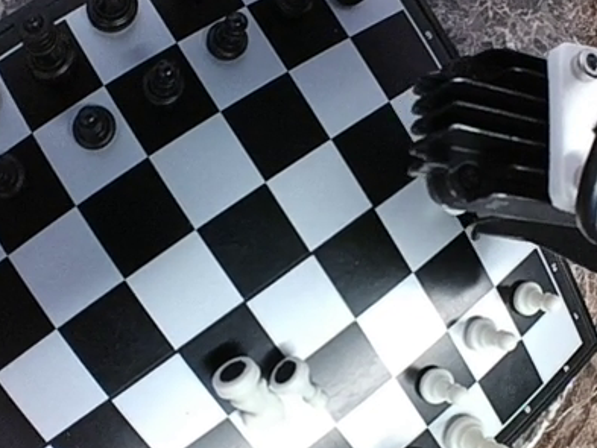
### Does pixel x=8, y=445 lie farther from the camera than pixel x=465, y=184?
yes

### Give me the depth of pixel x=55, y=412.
171mm

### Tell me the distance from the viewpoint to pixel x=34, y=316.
170mm

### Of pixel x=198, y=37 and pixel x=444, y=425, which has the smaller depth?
pixel x=198, y=37

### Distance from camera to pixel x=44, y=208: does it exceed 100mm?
yes

